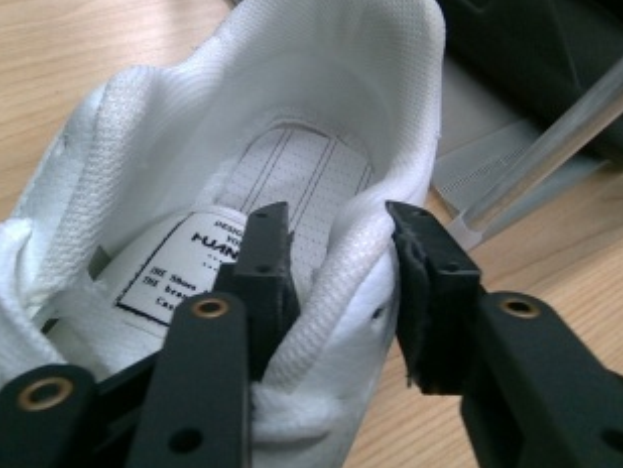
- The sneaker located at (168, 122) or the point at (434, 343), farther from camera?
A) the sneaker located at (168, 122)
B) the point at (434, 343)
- A
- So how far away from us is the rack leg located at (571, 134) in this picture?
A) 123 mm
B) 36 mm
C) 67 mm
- A
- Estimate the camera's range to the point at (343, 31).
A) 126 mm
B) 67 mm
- A
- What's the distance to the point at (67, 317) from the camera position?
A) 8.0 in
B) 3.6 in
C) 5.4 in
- B
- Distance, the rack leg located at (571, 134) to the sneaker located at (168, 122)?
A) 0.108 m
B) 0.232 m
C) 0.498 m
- A
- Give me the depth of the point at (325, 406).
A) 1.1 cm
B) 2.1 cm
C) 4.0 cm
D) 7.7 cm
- D
